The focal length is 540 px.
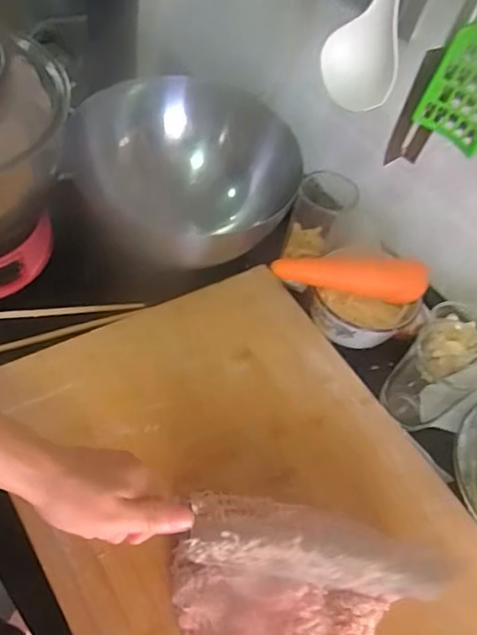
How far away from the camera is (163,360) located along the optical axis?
0.59m

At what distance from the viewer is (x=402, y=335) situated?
65.8 centimetres

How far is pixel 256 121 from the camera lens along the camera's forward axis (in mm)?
667

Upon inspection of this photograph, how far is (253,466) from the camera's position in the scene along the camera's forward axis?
0.53m

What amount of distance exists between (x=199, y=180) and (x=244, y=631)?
0.54 meters

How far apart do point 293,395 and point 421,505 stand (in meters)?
0.17

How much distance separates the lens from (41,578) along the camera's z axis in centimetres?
45.0

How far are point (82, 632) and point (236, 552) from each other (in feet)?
0.56

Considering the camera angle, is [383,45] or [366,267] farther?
[366,267]

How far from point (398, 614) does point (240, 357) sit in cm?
30.4

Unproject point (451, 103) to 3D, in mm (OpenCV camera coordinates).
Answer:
(176, -173, 519)

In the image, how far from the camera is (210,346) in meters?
0.61

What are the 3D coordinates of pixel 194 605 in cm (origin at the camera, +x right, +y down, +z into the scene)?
(-3.7, 24.6, 42.1)

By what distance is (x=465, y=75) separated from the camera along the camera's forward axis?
50.5cm

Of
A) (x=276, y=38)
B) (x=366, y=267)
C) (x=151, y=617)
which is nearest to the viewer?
(x=151, y=617)

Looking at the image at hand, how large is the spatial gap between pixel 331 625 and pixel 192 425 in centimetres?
23.1

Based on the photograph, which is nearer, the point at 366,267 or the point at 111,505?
the point at 111,505

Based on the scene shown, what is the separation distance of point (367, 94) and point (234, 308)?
9.70 inches

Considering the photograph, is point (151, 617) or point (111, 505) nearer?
point (111, 505)

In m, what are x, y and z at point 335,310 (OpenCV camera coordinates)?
(0.105, -0.002, 0.627)

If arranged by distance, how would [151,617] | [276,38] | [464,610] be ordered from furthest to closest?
1. [276,38]
2. [464,610]
3. [151,617]

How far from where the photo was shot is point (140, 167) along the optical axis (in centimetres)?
71.6

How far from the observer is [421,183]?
689 mm
